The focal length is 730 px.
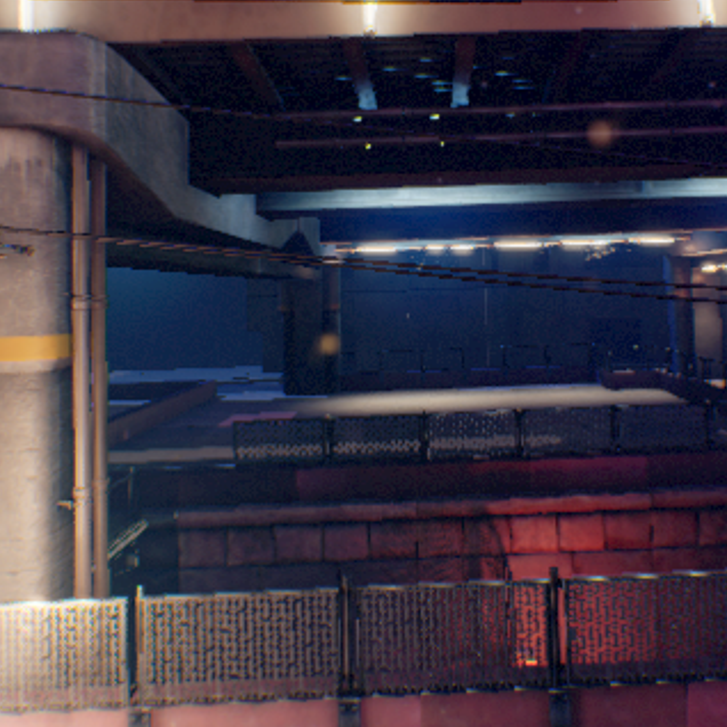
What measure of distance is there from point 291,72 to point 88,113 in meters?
3.73

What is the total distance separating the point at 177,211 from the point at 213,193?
8.89ft

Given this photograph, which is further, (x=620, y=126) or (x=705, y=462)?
(x=705, y=462)

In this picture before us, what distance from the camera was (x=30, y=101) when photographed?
10.0 meters

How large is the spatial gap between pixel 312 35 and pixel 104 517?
25.3 feet

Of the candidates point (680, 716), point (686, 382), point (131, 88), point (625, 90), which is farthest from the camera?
point (686, 382)

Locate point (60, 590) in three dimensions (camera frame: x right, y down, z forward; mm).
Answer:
(-4056, 2981, 11161)

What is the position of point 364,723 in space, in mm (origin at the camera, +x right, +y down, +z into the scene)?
(83, 3945, 8982)

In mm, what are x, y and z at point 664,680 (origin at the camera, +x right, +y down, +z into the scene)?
(3372, 3443, 8400)

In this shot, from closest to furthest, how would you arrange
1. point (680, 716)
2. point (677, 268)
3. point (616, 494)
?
point (680, 716)
point (616, 494)
point (677, 268)

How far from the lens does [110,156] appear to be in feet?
36.1

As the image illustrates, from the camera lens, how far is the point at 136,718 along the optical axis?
9.13m

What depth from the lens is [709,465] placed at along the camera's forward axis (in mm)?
18844

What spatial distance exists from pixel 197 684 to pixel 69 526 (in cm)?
323

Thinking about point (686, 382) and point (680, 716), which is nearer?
point (680, 716)

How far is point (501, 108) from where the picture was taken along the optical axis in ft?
43.2

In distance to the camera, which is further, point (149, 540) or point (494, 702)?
point (149, 540)

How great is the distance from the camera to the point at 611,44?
439 inches

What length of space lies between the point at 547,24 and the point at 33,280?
8.11m

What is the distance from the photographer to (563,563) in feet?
63.3

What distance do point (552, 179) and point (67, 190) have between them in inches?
370

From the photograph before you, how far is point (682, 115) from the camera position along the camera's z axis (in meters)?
13.2

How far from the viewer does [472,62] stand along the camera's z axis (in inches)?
446
